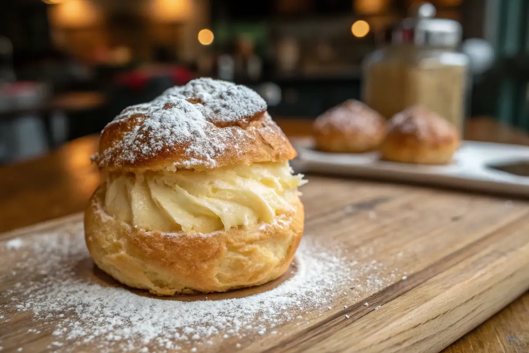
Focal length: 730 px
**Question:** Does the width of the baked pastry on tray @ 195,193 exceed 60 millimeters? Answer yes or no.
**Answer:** yes

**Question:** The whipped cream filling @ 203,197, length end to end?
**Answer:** 71 millimeters

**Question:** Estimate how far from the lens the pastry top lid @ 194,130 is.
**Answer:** 267 millimeters

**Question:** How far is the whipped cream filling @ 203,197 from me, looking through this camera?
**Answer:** 265 millimeters

